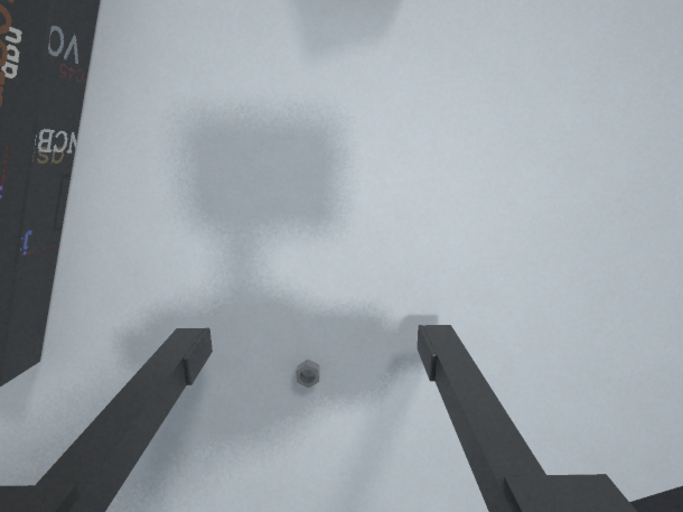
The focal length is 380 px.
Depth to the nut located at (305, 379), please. Roughly 16.6cm from the viewpoint.
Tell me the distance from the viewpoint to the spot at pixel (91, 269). 15.9cm.
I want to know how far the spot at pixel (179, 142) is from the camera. Its depth is about 14.6cm.
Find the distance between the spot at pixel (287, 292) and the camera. Around 15.9cm.
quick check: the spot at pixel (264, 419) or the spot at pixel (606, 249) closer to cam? The spot at pixel (606, 249) is nearer.
